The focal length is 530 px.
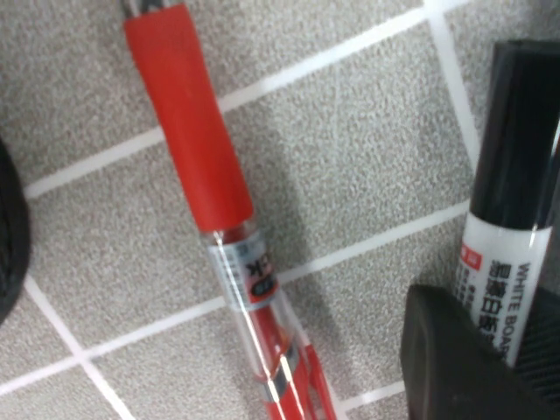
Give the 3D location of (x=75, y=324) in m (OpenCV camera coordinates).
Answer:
(-0.044, 0.024, 0.119)

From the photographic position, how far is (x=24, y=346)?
12.2 cm

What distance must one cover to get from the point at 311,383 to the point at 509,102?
70 mm

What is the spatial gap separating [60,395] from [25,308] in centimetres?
2.5

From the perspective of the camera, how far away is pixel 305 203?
108 mm

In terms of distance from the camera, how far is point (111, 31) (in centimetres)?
9.5

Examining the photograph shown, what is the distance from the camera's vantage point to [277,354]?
0.368ft

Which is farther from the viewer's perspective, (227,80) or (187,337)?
(187,337)

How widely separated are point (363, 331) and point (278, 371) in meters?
0.022

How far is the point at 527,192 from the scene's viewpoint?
0.088m

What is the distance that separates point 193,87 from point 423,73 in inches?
1.65

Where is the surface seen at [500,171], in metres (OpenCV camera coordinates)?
(0.038, -0.008, 0.089)

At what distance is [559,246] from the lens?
111mm

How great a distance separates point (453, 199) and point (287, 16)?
0.160 ft

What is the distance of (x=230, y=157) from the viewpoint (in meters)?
0.097

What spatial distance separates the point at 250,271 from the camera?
0.335ft

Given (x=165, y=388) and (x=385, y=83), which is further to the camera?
(x=165, y=388)

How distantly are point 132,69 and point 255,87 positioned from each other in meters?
0.023

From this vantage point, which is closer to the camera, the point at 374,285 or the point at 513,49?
the point at 513,49

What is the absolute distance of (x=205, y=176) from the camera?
9.5 centimetres

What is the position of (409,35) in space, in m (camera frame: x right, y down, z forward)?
(0.024, -0.032, 0.095)
